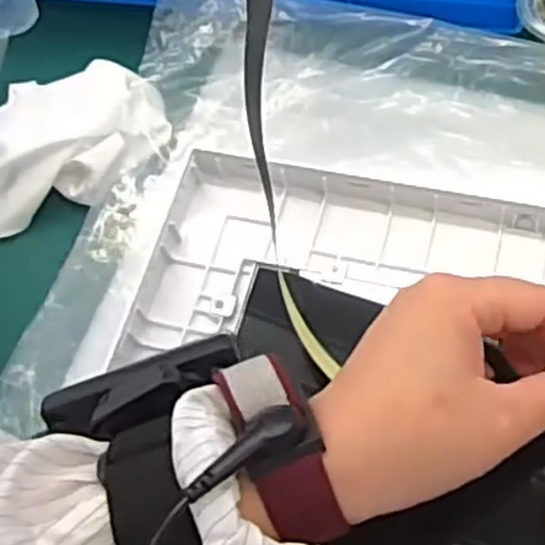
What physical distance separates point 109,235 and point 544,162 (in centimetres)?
20.1

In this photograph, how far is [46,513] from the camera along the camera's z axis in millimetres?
242

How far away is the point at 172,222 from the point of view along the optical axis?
366mm

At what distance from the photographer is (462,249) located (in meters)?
0.349

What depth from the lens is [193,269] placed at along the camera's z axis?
1.192 ft

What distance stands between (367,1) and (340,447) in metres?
0.254

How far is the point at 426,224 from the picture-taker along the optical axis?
0.357 metres

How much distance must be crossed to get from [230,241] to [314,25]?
0.386ft

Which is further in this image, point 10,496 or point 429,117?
point 429,117

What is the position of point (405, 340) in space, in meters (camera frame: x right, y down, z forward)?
(0.041, 0.021, 0.250)

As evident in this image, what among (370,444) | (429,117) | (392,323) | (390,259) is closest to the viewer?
(370,444)

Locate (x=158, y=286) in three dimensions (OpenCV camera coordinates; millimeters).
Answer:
(-48, 6, 361)

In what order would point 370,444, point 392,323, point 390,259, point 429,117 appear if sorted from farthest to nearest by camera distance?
point 429,117 > point 390,259 > point 392,323 > point 370,444

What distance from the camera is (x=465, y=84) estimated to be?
1.193 feet

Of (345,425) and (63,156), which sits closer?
(345,425)

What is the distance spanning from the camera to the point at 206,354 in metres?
0.290

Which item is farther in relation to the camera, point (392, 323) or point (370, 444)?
point (392, 323)

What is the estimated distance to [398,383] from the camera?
0.790 ft

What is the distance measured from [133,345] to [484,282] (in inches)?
6.07

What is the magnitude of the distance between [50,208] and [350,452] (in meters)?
0.231

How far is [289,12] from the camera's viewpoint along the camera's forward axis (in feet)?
1.281

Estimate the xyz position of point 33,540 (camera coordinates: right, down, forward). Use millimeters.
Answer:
(-66, 75, 236)

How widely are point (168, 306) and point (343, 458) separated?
14.6 centimetres
